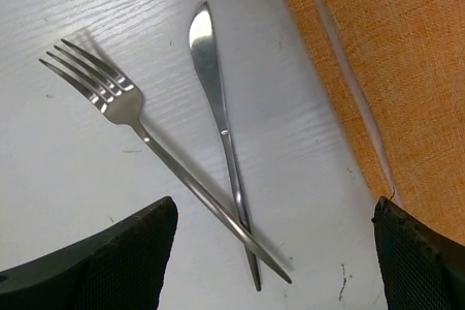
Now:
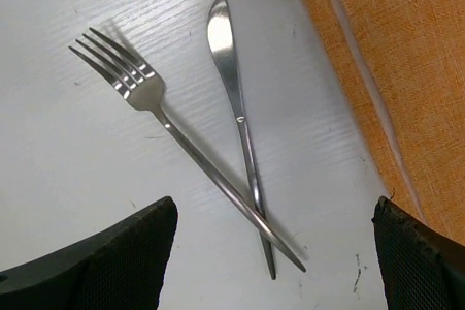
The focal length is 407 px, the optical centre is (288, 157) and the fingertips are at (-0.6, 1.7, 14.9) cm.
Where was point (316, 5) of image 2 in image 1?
[304, 18]
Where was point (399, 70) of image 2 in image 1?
[389, 84]
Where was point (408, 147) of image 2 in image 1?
[397, 160]
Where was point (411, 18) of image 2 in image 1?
[401, 30]
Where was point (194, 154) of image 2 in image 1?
[176, 168]
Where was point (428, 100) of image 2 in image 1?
[417, 113]
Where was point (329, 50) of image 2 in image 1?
[317, 63]
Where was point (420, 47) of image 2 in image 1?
[409, 59]
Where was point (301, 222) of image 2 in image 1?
[286, 234]
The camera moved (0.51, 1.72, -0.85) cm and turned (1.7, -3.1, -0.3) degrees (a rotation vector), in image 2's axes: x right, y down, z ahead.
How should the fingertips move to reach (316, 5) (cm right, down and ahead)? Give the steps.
Same point in image 1: (304, 18)
Lens distortion: small
With the camera's turn undone = (304, 18) rotated by (-1.7, 3.1, 0.3) degrees = (327, 31)
Shift in y = 31 - 5 = 26 px
Pixels from centre = 31 - 157 = -126 px
Depth = (focal length × move down - pixels from centre × move ahead) / shift = (407 × 1.72 - (-126) × (-0.85)) / 26 = (700.04 - 107.1) / 26 = 592.94 / 26 = 22.8 cm
Right of the camera = (x - centre x) × depth / focal length = (316 - 288) × 22.8 / 407 = 1.6 cm
Down from the camera = (y - centre y) × depth / focal length = (5 - 157) × 22.8 / 407 = -8.5 cm
Offset = (right, down, depth) - fingertips = (1.6, -8.5, 22.8) - (-0.6, 1.7, 14.9) = (2.2, -10.2, 7.9) cm
Between the fingers? no
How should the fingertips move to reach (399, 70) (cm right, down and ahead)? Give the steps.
Same point in image 1: (389, 84)
Lens distortion: small
With the camera's turn undone = (389, 84) rotated by (-1.7, 3.1, 0.3) degrees = (413, 96)
Shift in y = 96 - 70 = 26 px
Pixels from centre = 96 - 157 = -61 px
Depth = (focal length × move down - pixels from centre × move ahead) / shift = (407 × 1.72 - (-61) × (-0.85)) / 26 = (700.04 - 51.85) / 26 = 648.19 / 26 = 24.9 cm
Right of the camera = (x - centre x) × depth / focal length = (399 - 288) × 24.9 / 407 = 6.8 cm
Down from the camera = (y - centre y) × depth / focal length = (70 - 157) × 24.9 / 407 = -5.3 cm
Offset = (right, down, depth) - fingertips = (6.8, -5.3, 24.9) - (-0.6, 1.7, 14.9) = (7.4, -7.0, 10.0) cm
Between the fingers? no
